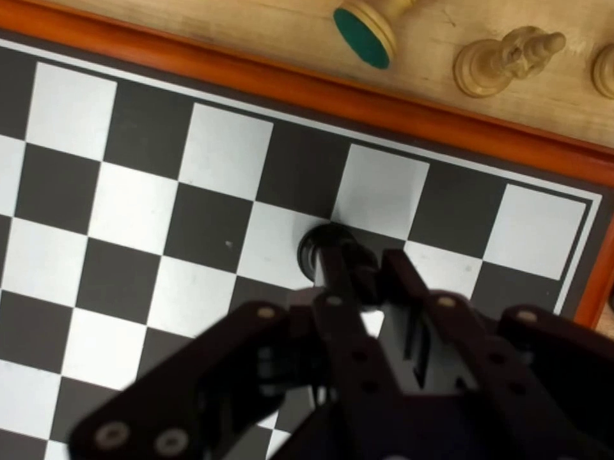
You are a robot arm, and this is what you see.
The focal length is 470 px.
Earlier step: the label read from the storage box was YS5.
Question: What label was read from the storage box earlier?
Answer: YS5

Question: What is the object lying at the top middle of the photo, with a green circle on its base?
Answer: It is a light-coloured wooden chess piece with a green base.

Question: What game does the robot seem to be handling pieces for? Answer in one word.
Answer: Chess

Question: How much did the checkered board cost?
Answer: Can't tell from the photo.

Question: Work out whether the spot located at (361, 270) or pixel (431, 287) is the more distant one.
Answer: Pixel (431, 287)

Question: Estimate the distance between the camera and pixel (34, 150). (in centimetres)
Answer: 23.1cm

